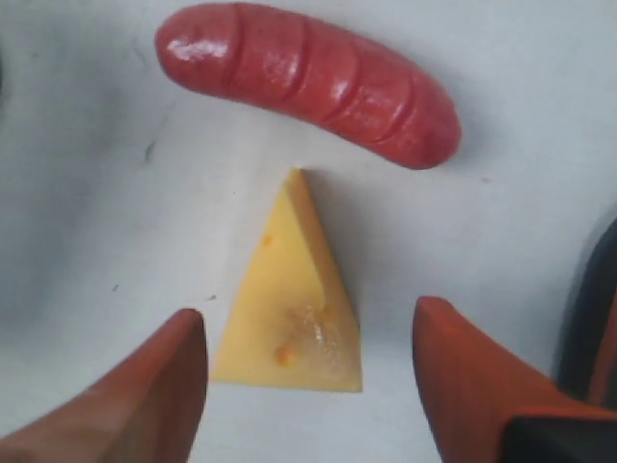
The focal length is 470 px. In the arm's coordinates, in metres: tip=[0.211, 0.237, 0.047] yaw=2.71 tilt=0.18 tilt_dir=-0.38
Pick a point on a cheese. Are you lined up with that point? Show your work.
Cheese: pixel (292, 332)
Spot straight below the gripper: (330, 276)
Offset right in the picture ≈ -0.011 m
Offset up in the picture ≈ -0.017 m
Picture right, in the arm's axes = (cos(yaw), sin(yaw)) = (cos(2.71), sin(2.71)) = (-0.908, 0.418)
Picture up, in the arm's axes = (-sin(yaw), cos(yaw)) = (-0.418, -0.908)
Move = offset right · picture right + offset up · picture up = -0.011 · (-0.908, 0.418) + (-0.017) · (-0.418, -0.908) = (0.017, 0.011) m
Goal = tip + move = (0.211, 0.237) + (0.017, 0.011) = (0.228, 0.248) m
Length of the move = √(0.017² + 0.011²) = 0.02025 m
Lined up (within 0.02 m)? 0.02025 ≥ 0.02, so no
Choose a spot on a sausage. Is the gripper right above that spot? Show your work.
Sausage: pixel (290, 63)
Spot straight below the gripper: (330, 276)
Offset right in the picture ≈ -0.015 m
Offset up in the picture ≈ 0.066 m
Picture right, in the arm's axes = (cos(yaw), sin(yaw)) = (cos(2.71), sin(2.71)) = (-0.908, 0.418)
Picture up, in the arm's axes = (-sin(yaw), cos(yaw)) = (-0.418, -0.908)
Move = offset right · picture right + offset up · picture up = -0.015 · (-0.908, 0.418) + 0.066 · (-0.418, -0.908) = (-0.014, -0.066) m
Goal = tip + move = (0.211, 0.237) + (-0.014, -0.066) = (0.197, 0.171) m
Length of the move = √((-0.014)² + (-0.066)²) = 0.067 m
Lined up (within 0.02 m)? 0.067 ≥ 0.02, so no
